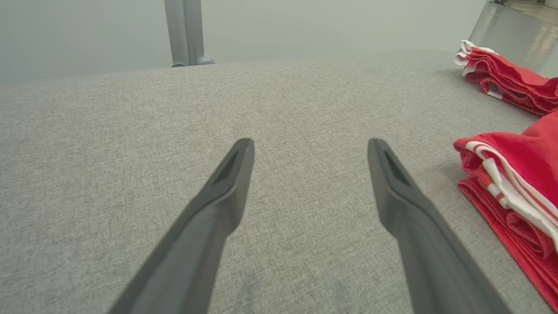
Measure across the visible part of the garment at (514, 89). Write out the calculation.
True size ≈ 4.7 cm
Endpoints: (509, 103), (524, 68)
Size in pixels = √((524 - 509)² + (103 - 68)²) = 38 px
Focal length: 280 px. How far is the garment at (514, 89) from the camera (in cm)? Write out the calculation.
Depth = focal length × true size / size in pixels = 280 × 4.7 / 38 = 34.6 cm
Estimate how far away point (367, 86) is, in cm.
35.1
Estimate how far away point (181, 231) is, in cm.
6.7
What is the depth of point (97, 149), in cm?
20.1
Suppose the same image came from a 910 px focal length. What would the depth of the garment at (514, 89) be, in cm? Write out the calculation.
Depth = focal length × true size / size in pixels = 910 × 4.7 / 38 = 112.6 cm
